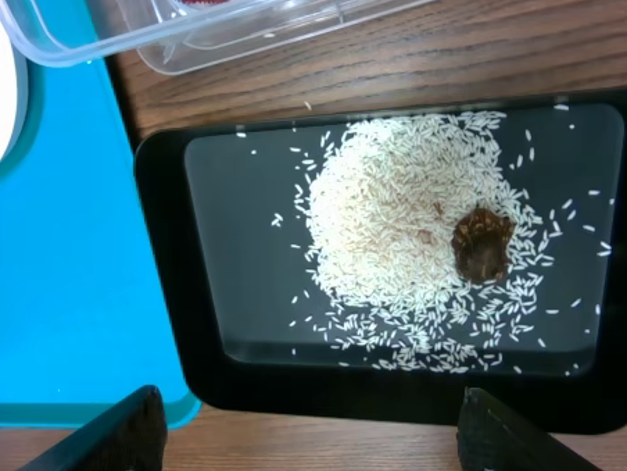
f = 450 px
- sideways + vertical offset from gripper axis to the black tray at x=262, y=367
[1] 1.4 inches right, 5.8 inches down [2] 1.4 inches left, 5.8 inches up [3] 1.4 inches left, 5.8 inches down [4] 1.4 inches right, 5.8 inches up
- [3] 1.4 inches left, 5.8 inches down
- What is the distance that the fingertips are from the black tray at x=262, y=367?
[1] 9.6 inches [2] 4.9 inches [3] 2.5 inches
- [1] 9.6 inches
